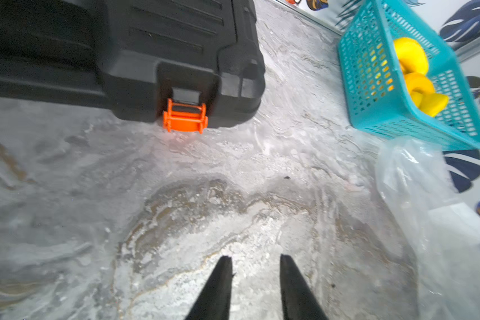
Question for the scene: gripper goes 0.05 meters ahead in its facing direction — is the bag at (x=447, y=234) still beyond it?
Yes.

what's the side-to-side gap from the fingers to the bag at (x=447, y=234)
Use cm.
Right 26.0 centimeters.

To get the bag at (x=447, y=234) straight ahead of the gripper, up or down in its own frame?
Down.

